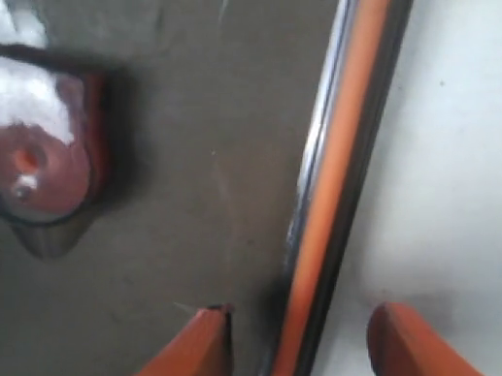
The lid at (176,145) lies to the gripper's left.
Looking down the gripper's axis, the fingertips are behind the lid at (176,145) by 1.9 centimeters.
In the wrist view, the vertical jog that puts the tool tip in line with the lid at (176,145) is 4.5 centimeters up.
